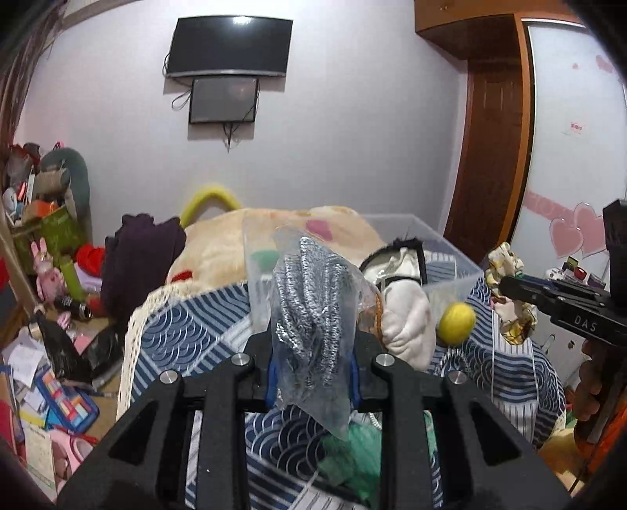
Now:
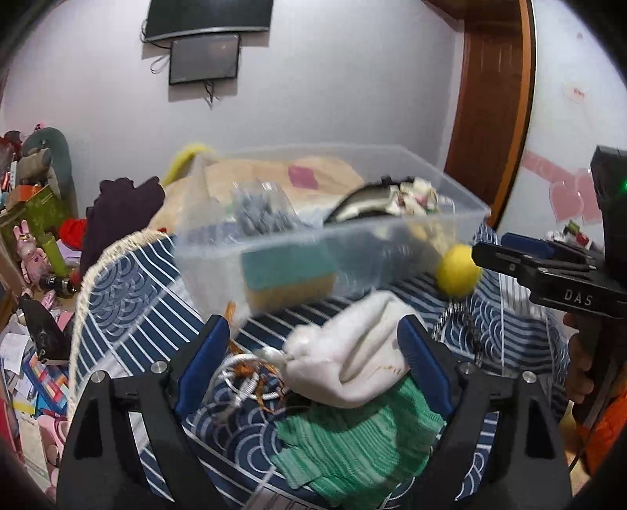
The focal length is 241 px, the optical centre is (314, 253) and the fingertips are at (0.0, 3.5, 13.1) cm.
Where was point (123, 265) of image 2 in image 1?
[174, 314]
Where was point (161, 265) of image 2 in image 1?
[211, 316]
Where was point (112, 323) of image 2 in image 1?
[168, 363]
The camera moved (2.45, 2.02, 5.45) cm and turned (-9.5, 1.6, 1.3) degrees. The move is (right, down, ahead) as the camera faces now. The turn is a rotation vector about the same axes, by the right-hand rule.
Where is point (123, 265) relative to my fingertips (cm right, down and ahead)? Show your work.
In image 1: (174, 314)
Lens distortion: too large to triangulate
Estimated depth ≈ 18.0 cm
Right of the camera ≈ -18.5 cm
Down from the camera ≈ 1.2 cm
Offset = (right, down, depth) - fingertips = (-18.5, 1.2, 18.0) - (0.0, 3.5, 13.1) = (-18.5, -2.3, 4.9) cm
Between the fingers? no
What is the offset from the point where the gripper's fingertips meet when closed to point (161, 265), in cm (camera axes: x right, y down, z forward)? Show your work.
In image 1: (211, 316)
Lens distortion: too large to triangulate
Estimated depth ≈ 19.4 cm
Right of the camera ≈ -14.4 cm
Down from the camera ≈ 1.1 cm
Offset = (right, down, depth) - fingertips = (-14.4, 1.1, 19.4) - (0.0, 3.5, 13.1) = (-14.4, -2.4, 6.3) cm
Between the fingers? no
